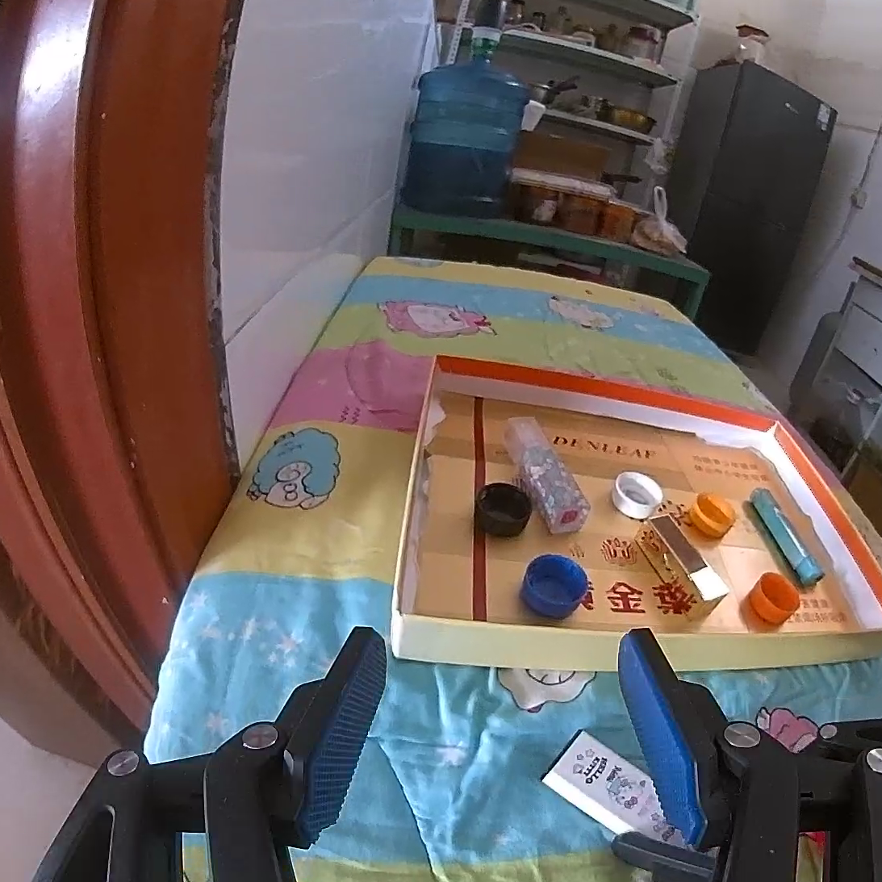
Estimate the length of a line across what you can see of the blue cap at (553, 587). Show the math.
Actual span ≈ 3.0 cm
Edge pixels: (523, 580), (585, 595)
Span in pixels = √((585 - 523)² + (595 - 580)²) = 64 px
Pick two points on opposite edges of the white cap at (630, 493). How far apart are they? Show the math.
Actual span ≈ 3.2 cm
Edge pixels: (613, 488), (661, 504)
Span in pixels = √((661 - 613)² + (504 - 488)²) = 51 px
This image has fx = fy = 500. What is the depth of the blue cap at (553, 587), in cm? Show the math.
Distance from the camera = focal length · actual span / span in pixels = 500 · 3.0 / 64 = 23.4 cm
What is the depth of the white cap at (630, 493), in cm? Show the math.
Distance from the camera = focal length · actual span / span in pixels = 500 · 3.2 / 51 = 31.4 cm
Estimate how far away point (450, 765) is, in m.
0.168
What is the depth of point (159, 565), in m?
0.197
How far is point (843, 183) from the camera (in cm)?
161.0
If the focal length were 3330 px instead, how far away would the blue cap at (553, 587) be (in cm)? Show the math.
Distance from the camera = focal length · actual span / span in pixels = 3330 · 3.0 / 64 = 156.1 cm
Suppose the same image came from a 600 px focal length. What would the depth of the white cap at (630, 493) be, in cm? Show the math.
Distance from the camera = focal length · actual span / span in pixels = 600 · 3.2 / 51 = 37.6 cm
